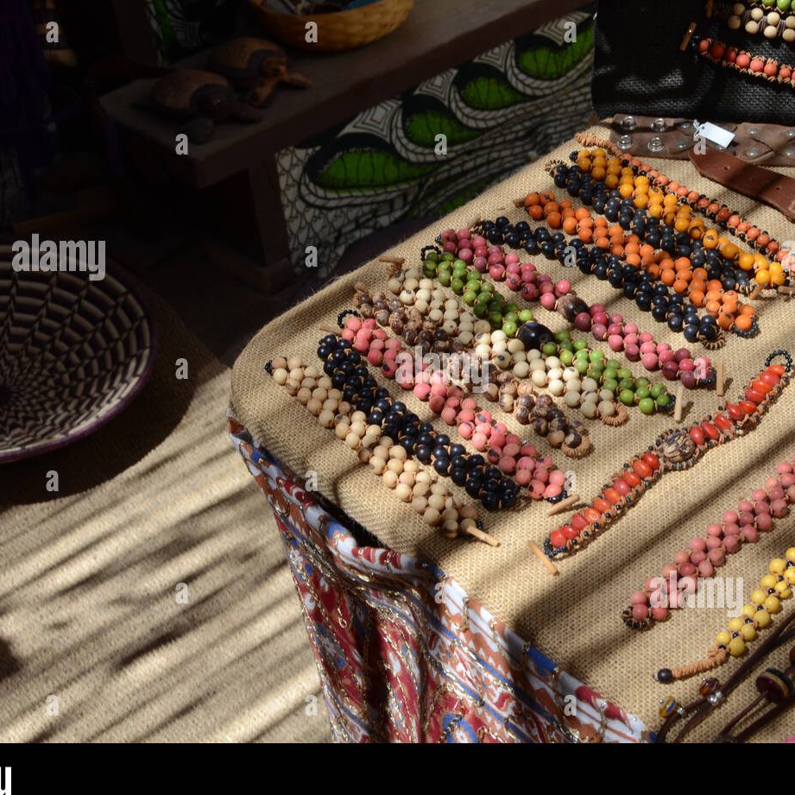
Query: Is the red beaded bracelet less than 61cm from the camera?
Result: no
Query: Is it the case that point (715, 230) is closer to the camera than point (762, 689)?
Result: no
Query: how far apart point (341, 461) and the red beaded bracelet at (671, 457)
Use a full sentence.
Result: The Euclidean distance from point (341, 461) to the red beaded bracelet at (671, 457) measures 21.0cm.
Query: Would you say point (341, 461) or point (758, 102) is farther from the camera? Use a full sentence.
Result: Looking at point (341, 461) and point (758, 102), the one further back is point (758, 102).
